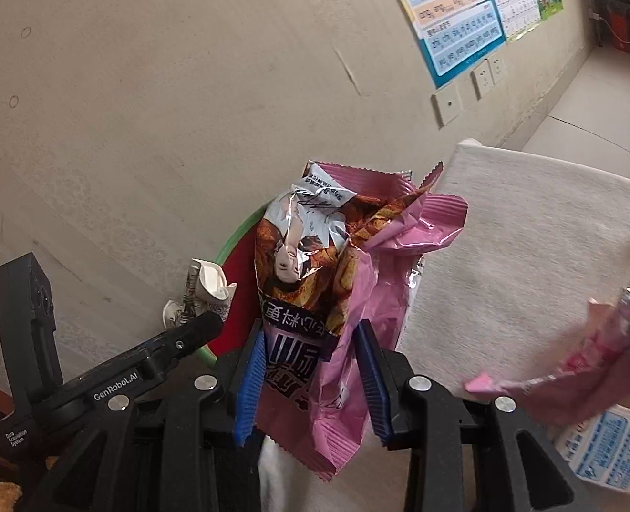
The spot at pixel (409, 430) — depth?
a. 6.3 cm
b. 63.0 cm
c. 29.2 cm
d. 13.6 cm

a

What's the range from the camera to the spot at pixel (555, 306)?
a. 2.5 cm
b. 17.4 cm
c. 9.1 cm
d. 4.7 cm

b

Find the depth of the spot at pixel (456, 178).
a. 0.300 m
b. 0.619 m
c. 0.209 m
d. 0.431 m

a

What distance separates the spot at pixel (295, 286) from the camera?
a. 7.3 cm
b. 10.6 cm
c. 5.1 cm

b

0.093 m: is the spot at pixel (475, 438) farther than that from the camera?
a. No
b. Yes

a

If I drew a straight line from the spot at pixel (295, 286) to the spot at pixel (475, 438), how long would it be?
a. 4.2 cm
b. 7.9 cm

b

